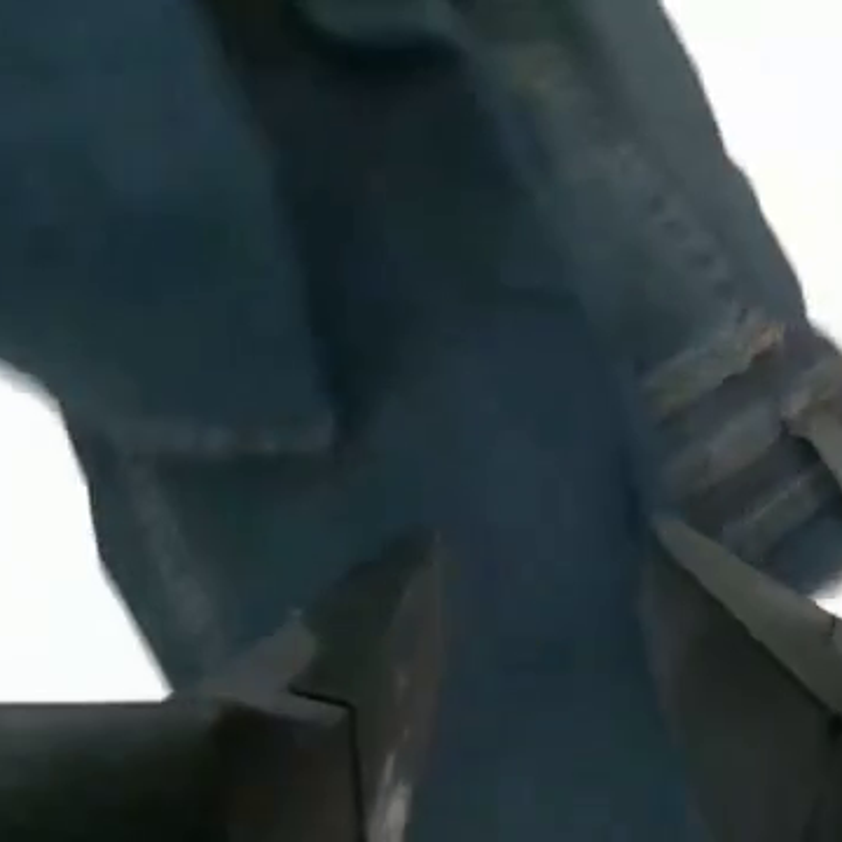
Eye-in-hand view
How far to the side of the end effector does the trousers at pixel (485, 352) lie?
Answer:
0.3 cm to the left
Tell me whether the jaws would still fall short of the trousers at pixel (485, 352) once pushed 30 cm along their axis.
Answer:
no
